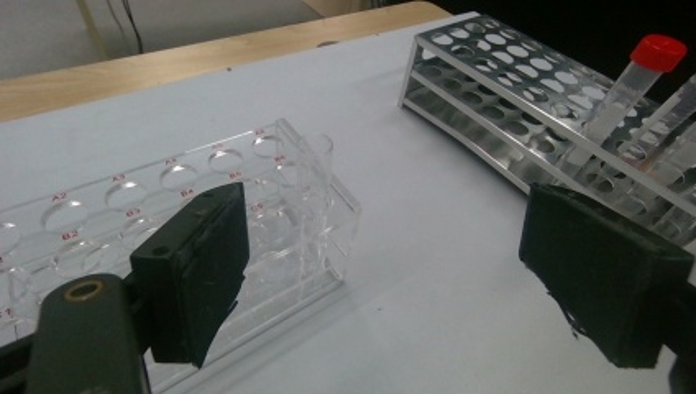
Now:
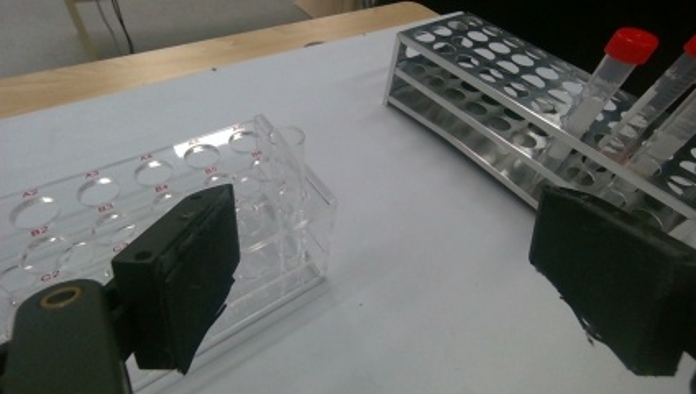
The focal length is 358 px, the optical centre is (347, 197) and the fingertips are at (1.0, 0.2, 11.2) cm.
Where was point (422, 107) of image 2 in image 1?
[436, 109]
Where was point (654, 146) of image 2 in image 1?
[676, 154]
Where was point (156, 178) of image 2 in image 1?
[181, 182]
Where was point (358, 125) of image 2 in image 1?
[374, 127]
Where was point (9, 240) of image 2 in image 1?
[38, 243]
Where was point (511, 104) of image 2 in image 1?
[529, 108]
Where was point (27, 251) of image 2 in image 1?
[57, 255]
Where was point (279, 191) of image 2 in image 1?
[303, 197]
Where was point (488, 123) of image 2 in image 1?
[505, 127]
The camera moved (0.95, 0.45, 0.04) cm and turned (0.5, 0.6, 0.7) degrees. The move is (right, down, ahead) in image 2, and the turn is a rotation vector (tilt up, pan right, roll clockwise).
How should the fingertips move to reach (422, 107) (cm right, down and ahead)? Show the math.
In image 1: (436, 109)
Lens distortion: small
With the camera's turn undone = (436, 109) rotated by (-0.5, -0.6, -0.7) degrees = (431, 111)
Shift in x = 431 − 422 = 9 px, too small to triangulate
Depth ≈ 32.8 cm
Right of the camera = (x − centre x) × depth ÷ focal length = (422 − 347) × 32.8 ÷ 358 = 6.9 cm
Down from the camera = (y − centre y) × depth ÷ focal length = (107 − 197) × 32.8 ÷ 358 = -8.2 cm
From the fingertips = (right, down, depth) − fingertips = (6.9, -8.2, 32.8) − (1.0, 0.2, 11.2) = (5.9, -8.4, 21.6) cm
Between the fingers? no
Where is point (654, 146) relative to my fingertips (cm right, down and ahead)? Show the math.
In image 1: (676, 154)
Lens distortion: small
With the camera's turn undone = (676, 154) rotated by (-0.5, -0.6, -0.7) degrees = (668, 154)
Shift in x = 668 − 654 = 14 px
Pixels from centre = 668 − 347 = 321 px
Depth = (focal length × move right − pixels from centre × move ahead) ÷ shift = (358 × 0.95 − 321 × 0.04) ÷ 14 = (340.1 − 12.84) ÷ 14 = 327.26 ÷ 14 = 23.4 cm
Right of the camera ≈ 20.3 cm
Down from the camera ≈ -3.3 cm
From the fingertips = (right, down, depth) − fingertips = (20.3, -3.3, 23.4) − (1.0, 0.2, 11.2) = (19.3, -3.5, 12.2) cm
Between the fingers? no
